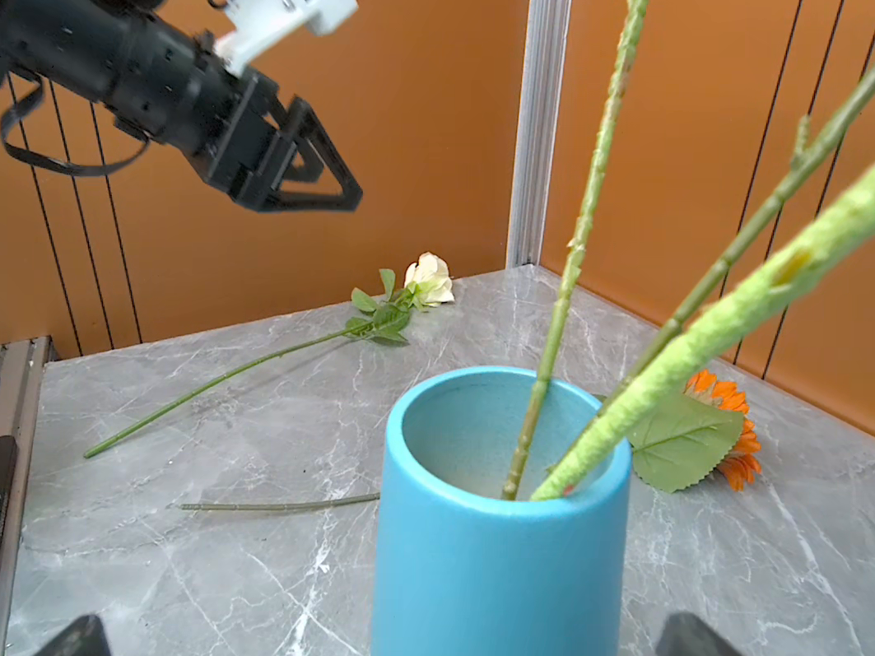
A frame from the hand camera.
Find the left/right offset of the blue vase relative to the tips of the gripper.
3.1 cm to the right.
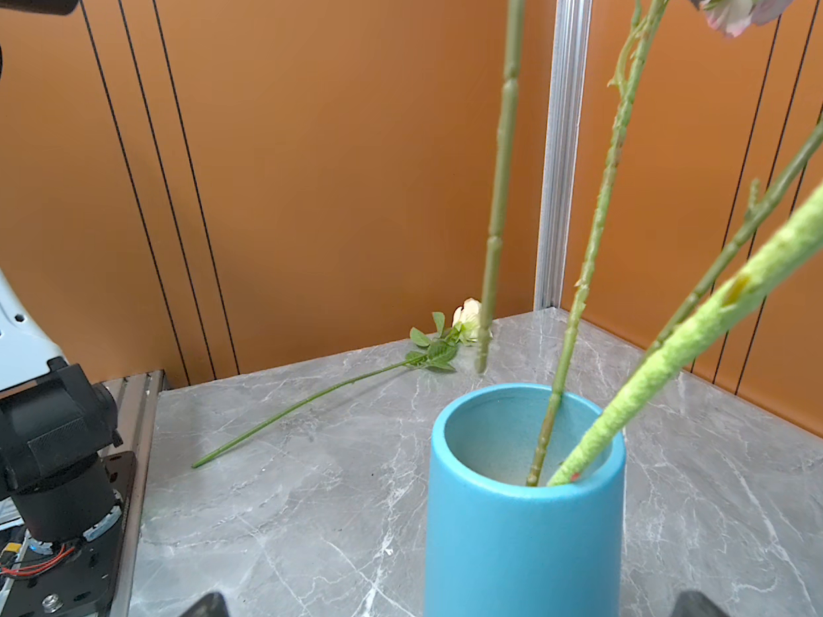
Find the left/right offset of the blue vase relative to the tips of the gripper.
2.4 cm to the right.
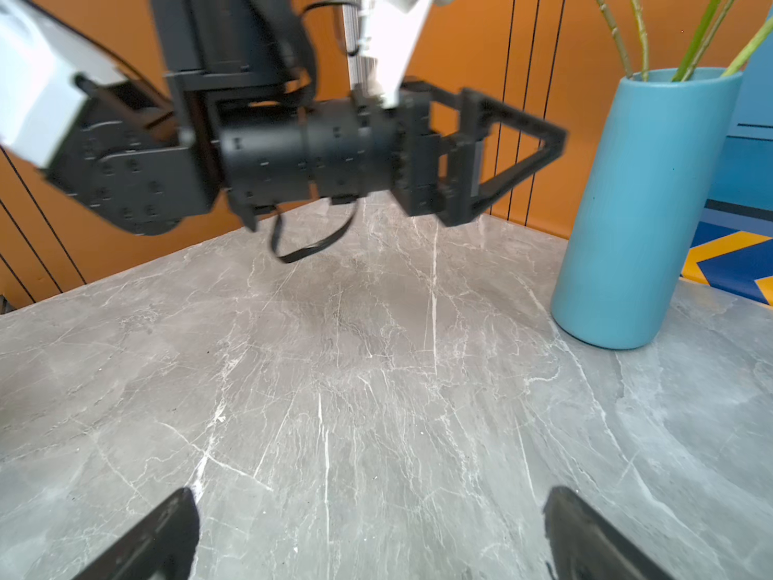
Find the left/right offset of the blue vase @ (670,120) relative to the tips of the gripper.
21.2 cm to the right.
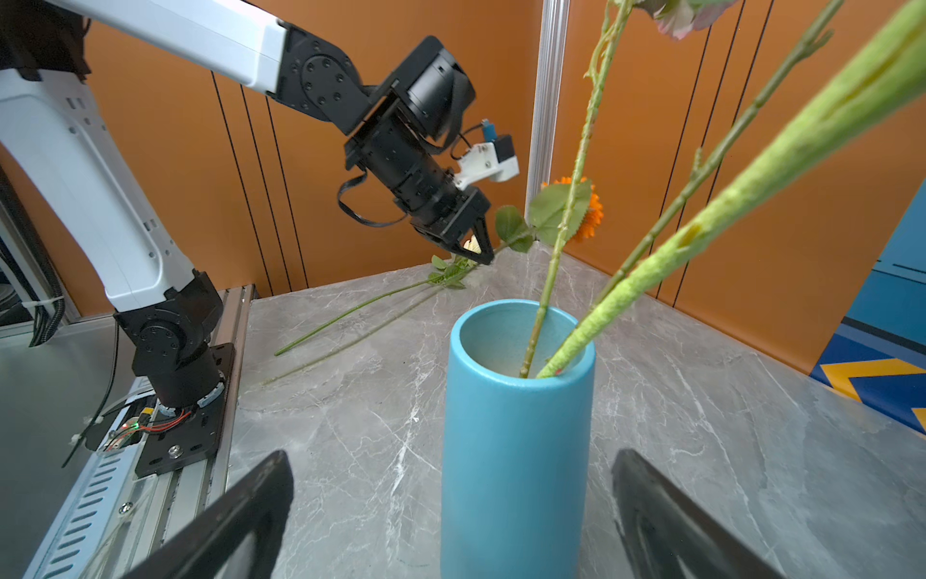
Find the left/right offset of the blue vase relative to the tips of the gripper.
3.1 cm to the right.
